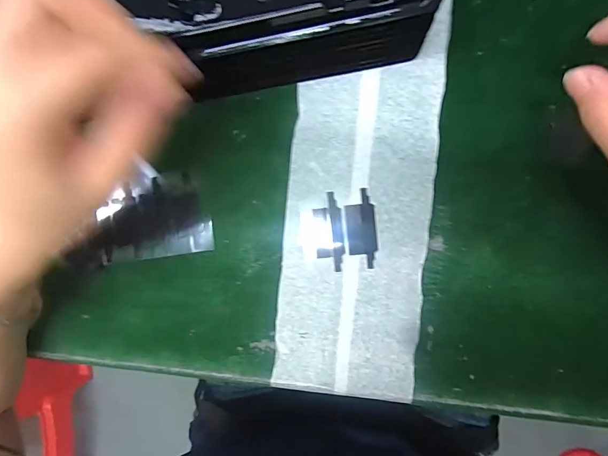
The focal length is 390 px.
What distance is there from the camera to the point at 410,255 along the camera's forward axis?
0.251 metres

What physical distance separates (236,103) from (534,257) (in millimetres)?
212

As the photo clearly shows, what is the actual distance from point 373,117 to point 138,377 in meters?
1.104

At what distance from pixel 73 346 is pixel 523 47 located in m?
0.352

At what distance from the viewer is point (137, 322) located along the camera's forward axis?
10.66 inches

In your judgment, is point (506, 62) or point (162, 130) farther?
point (506, 62)

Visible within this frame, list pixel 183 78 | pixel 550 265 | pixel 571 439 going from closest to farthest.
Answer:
pixel 183 78 < pixel 550 265 < pixel 571 439

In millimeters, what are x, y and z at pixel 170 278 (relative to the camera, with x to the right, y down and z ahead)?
(-92, 36, 267)

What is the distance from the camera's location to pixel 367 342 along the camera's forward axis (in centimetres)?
25.3

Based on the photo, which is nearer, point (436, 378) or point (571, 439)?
point (436, 378)

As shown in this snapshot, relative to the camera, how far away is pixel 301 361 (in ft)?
0.841

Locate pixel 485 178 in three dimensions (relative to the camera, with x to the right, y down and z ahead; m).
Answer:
(0.112, -0.030, 0.246)

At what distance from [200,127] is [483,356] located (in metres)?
0.236

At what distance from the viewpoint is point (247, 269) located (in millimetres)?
260

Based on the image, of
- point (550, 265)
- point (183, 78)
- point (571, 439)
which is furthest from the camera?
point (571, 439)

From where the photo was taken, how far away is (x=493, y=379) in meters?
0.246

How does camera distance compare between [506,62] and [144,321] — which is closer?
[506,62]

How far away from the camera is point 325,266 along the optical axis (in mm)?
256

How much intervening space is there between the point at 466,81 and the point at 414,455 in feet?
0.852

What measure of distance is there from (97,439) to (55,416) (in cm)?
13.5

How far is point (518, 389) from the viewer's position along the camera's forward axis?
244 millimetres

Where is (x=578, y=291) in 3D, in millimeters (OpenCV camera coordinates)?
(168, 40, 239)

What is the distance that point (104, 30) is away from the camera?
0.470 feet
